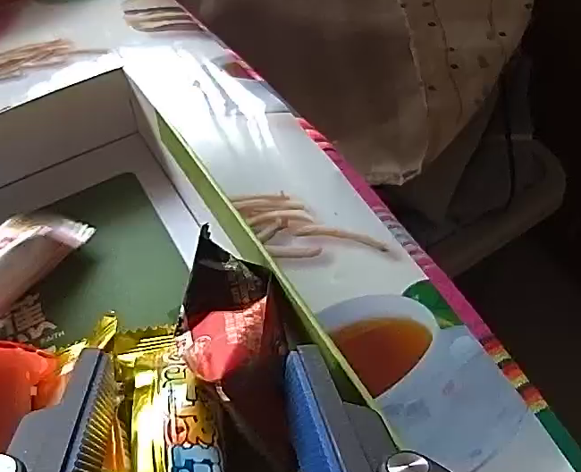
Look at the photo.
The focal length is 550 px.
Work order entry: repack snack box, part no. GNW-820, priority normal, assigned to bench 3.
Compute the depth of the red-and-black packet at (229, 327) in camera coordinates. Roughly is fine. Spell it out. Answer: thirteen centimetres
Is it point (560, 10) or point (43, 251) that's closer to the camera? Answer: point (43, 251)
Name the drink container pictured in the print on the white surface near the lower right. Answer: A white cup of amber liquid
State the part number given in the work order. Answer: The part number is GNW-820.
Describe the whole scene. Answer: An open box with a dark green panel inside holds several shiny wrapped packets, with the two gripper fingers reaching in from the bottom edge. The box sits on a white surface printed with food and drink pictures and edged with a colorful striped border. Sunlight falls across the surface, while draped fabric and a dark area fill the background.
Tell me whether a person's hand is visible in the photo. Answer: No, there is no person's hand in view.
